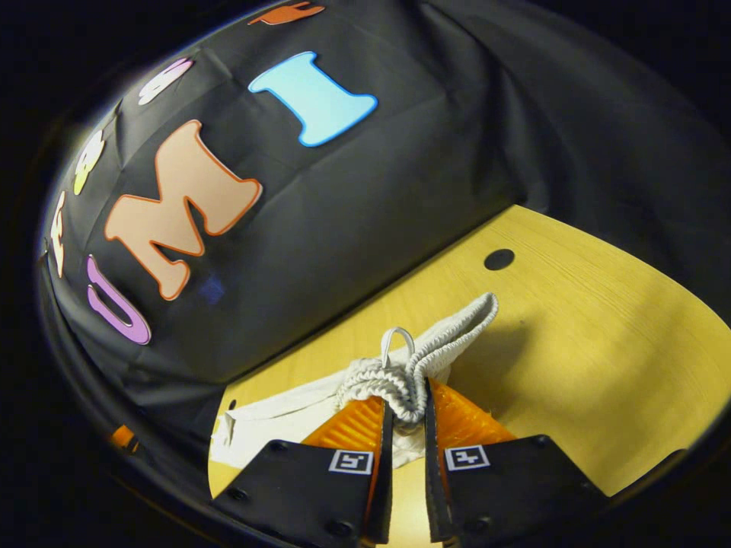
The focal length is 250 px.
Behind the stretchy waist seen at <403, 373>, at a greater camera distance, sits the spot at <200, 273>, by 12 in.
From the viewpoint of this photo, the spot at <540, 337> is 8 in away.
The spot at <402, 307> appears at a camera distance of 17 in.
